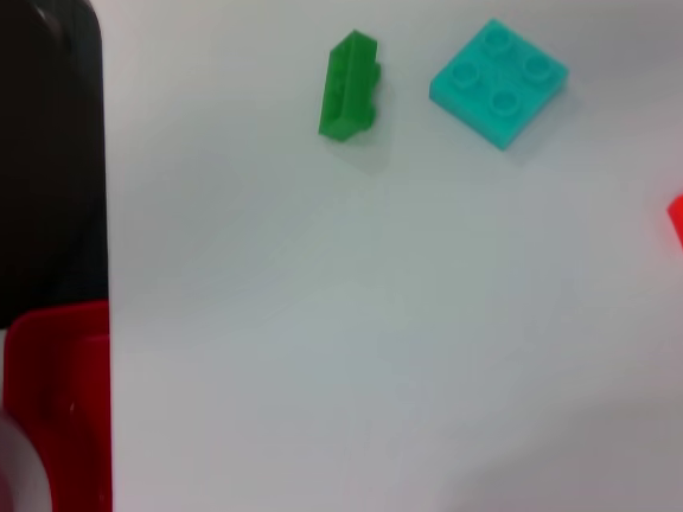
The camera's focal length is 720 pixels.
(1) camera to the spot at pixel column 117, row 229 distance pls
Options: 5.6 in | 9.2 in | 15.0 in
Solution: 9.2 in
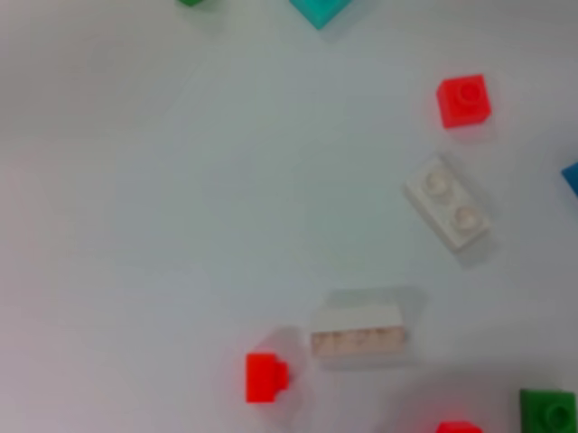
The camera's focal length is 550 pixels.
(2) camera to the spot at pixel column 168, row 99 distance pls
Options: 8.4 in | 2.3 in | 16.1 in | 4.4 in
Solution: 8.4 in
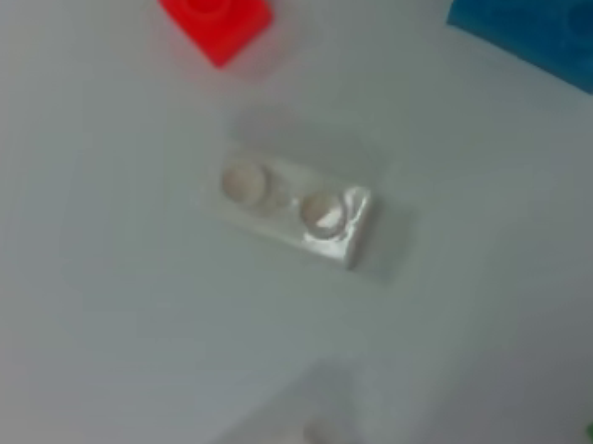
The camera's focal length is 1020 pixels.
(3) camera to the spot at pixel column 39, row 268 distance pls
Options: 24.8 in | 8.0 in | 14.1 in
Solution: 8.0 in
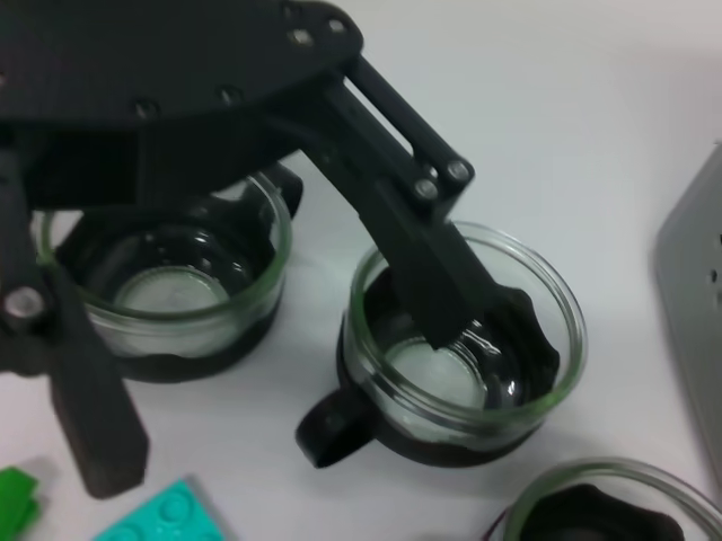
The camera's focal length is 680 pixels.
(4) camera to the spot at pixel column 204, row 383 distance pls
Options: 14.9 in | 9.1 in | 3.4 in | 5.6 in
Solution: 9.1 in
